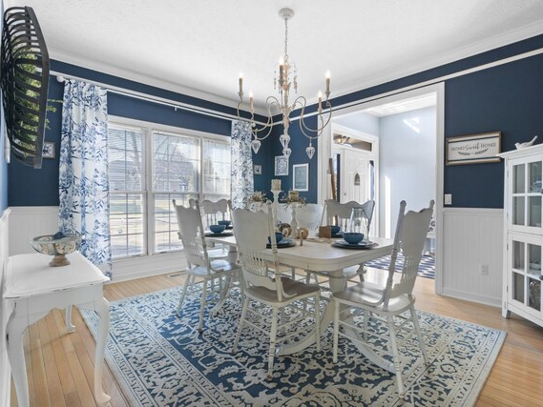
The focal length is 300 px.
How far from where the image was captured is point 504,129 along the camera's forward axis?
2919mm

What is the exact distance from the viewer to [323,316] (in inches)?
86.7

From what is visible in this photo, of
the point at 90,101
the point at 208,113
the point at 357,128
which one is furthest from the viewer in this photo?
the point at 357,128

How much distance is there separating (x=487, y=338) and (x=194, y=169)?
413 cm

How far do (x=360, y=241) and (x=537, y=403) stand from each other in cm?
129

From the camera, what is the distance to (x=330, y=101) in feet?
15.1

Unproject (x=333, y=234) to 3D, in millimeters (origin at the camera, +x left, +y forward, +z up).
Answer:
(-570, 2700, -278)

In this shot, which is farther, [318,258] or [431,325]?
[431,325]

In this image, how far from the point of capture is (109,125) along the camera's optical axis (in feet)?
13.0

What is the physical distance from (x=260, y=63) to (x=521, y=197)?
3.05 metres

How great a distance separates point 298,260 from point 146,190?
123 inches

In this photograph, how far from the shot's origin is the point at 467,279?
10.4 ft

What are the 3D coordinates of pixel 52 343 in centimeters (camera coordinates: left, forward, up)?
(165, 235, -107)

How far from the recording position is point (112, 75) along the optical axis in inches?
152

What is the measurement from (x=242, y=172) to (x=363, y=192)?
2.59m

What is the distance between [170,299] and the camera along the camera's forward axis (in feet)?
10.6

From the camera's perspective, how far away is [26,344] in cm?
234

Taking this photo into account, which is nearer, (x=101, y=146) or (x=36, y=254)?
(x=36, y=254)

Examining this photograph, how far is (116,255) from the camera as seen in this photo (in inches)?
159

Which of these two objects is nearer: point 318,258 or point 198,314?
point 318,258

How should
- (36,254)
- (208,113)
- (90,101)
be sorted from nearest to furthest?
1. (36,254)
2. (90,101)
3. (208,113)

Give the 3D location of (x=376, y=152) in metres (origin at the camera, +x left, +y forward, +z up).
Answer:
(-2.26, 6.30, 1.09)

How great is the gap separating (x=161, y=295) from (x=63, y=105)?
2.43 metres
